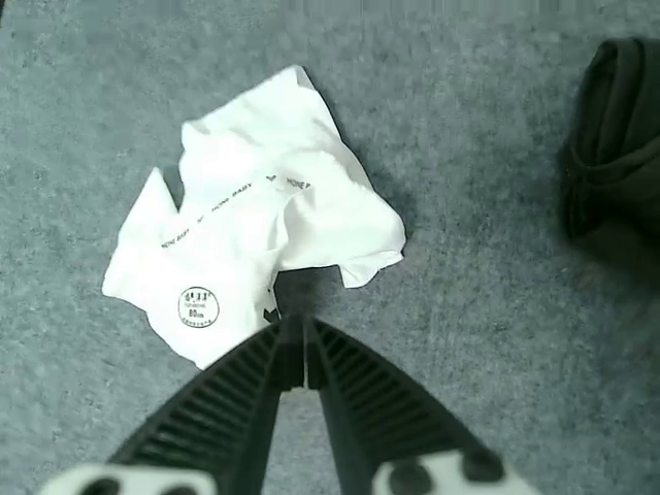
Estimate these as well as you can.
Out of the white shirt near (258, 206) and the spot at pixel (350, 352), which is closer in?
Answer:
spot at pixel (350, 352)
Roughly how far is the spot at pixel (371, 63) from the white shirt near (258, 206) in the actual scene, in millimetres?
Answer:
135
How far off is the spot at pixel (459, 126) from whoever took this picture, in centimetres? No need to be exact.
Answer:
29
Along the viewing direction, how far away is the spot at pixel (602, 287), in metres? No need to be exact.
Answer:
0.27
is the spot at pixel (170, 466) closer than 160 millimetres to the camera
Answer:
Yes.
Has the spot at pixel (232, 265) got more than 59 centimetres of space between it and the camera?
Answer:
No.
